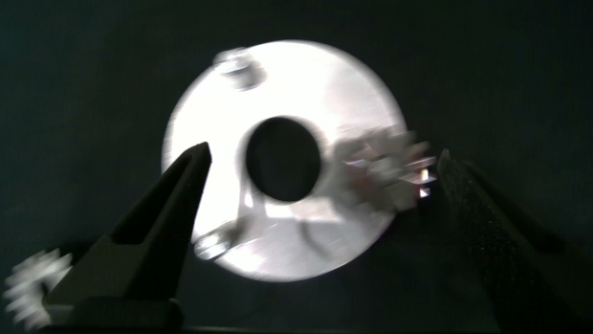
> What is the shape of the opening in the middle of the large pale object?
Round
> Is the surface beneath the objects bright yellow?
No, the surface beneath the objects is black or very dark.
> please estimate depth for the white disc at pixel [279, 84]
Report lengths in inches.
7.0 inches
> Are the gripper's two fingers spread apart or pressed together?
Spread apart
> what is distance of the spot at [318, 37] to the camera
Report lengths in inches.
7.1 inches
